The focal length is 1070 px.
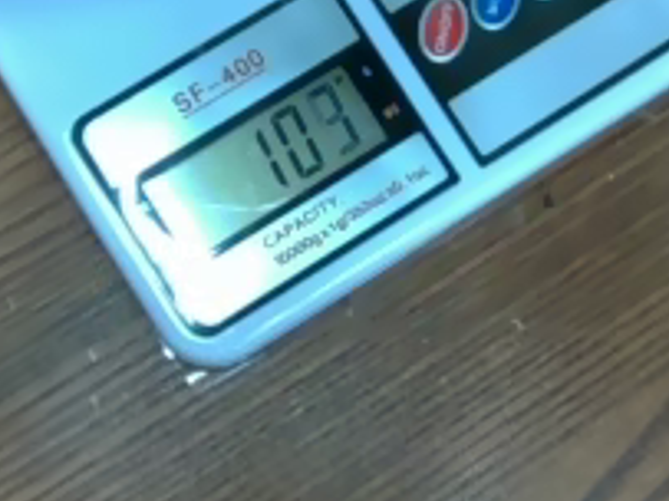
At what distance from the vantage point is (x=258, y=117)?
0.235 metres

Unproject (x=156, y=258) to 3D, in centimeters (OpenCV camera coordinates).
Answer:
(-3.8, 0.2, 22.8)

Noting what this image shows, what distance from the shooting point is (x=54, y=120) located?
9.11 inches

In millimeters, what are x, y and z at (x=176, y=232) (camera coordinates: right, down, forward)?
(-34, -4, 230)

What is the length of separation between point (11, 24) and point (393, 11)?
0.276 feet

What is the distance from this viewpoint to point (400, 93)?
9.43 inches

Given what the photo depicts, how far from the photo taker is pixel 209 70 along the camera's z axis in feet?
0.773

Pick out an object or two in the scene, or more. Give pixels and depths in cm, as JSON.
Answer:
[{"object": "scale", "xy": [545, 4], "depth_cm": 24.6}, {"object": "display", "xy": [298, 149], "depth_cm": 23.6}]

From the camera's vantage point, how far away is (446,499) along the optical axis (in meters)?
0.237

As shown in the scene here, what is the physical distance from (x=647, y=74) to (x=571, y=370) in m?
0.069

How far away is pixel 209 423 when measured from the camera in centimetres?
23.8

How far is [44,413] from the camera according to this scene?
9.32 inches

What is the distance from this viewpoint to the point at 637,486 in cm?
24.0

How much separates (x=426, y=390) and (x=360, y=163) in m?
0.053

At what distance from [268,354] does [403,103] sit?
0.064m
